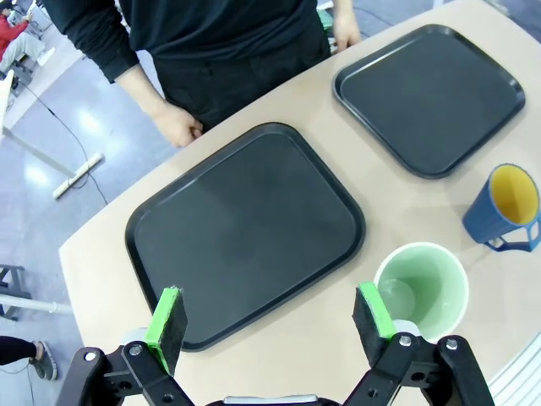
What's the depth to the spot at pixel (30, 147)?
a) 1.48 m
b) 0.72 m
a)
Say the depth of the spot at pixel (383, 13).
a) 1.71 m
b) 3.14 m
a)
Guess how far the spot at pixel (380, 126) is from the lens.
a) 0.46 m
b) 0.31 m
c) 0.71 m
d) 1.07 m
a)
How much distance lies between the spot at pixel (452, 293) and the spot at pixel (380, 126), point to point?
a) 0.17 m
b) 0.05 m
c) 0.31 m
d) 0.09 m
c)
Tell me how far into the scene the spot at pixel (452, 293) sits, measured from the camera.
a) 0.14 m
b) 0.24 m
b)
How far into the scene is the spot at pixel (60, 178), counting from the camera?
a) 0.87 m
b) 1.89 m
b)
